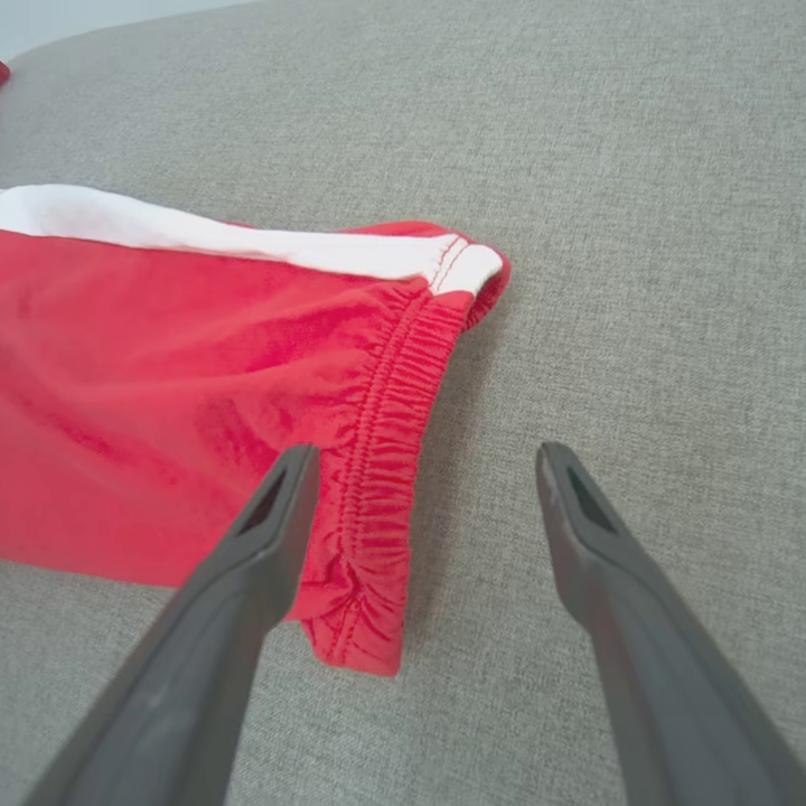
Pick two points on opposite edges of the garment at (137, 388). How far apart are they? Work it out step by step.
Physical size ≈ 13.7 cm
Edges: (86, 572), (187, 213)
Apparent size = √((187 - 86)² + (572 - 213)²) = 373 px
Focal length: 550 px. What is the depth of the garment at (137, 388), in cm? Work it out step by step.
Depth = focal length · physical size / apparent size = 550 · 13.7 / 373 = 20.2 cm
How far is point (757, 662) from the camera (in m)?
0.12
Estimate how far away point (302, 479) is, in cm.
9.4
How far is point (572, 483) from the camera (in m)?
0.09
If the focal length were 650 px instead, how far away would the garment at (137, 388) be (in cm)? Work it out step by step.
Depth = focal length · physical size / apparent size = 650 · 13.7 / 373 = 23.9 cm
